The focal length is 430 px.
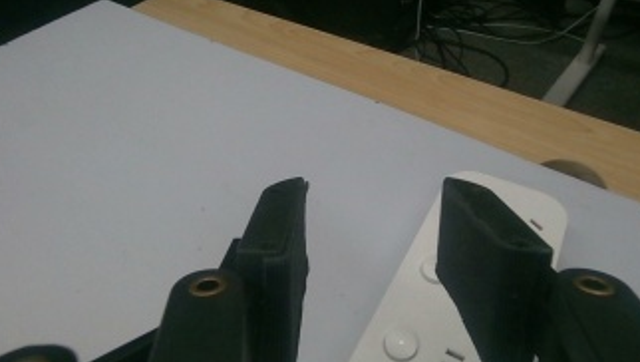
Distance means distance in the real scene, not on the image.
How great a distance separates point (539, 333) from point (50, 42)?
21.63 inches

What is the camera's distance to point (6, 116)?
1.256 feet

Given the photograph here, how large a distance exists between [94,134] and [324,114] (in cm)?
19.0

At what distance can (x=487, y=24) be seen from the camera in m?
1.72

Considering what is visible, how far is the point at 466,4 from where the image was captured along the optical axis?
1844 millimetres

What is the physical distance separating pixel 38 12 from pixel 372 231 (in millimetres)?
664

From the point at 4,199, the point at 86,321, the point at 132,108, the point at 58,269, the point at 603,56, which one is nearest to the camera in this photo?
the point at 86,321

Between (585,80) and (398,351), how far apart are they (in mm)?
1534

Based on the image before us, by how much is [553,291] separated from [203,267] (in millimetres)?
221

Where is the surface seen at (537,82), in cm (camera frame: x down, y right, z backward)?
(-33.0, 73.1, -143.9)

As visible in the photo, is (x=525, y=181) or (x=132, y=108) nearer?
(x=525, y=181)

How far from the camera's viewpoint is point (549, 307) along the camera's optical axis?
6.8 cm

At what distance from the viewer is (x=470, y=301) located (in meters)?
0.09

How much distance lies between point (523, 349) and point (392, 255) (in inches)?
7.06

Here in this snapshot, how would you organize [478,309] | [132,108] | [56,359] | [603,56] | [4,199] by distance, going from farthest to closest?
[603,56], [132,108], [4,199], [478,309], [56,359]

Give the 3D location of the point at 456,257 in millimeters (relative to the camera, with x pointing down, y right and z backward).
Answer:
(16, 29, -92)

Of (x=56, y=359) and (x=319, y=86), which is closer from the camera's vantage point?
(x=56, y=359)

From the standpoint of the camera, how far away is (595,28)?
4.513 ft

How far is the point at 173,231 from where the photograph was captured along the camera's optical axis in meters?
0.28

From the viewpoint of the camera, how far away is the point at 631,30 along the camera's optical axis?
1.58m

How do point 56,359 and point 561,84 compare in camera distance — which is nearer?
point 56,359

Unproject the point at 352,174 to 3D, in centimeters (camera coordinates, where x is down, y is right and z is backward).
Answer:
(-0.5, 2.3, -30.2)

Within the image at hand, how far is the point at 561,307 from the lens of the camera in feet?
0.21
